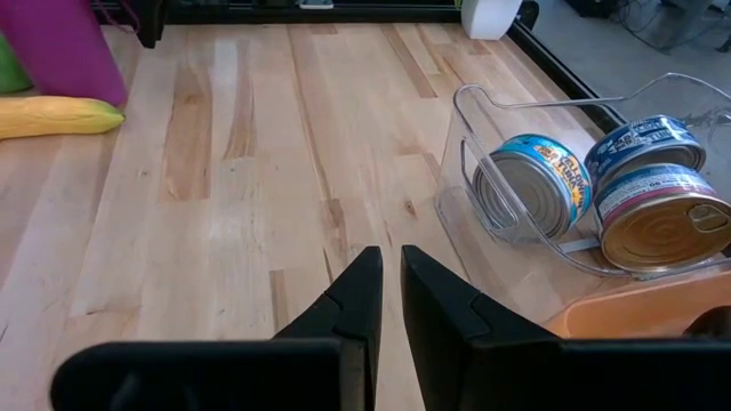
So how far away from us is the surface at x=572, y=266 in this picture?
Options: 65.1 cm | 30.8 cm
30.8 cm
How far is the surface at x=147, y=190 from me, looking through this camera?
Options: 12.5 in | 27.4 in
12.5 in
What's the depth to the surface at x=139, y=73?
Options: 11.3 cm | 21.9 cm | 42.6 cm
42.6 cm
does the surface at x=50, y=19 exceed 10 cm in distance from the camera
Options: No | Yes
Yes
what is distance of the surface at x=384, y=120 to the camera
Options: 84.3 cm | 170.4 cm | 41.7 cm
41.7 cm
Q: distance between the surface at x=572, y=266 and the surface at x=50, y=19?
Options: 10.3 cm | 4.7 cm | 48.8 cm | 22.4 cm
48.8 cm
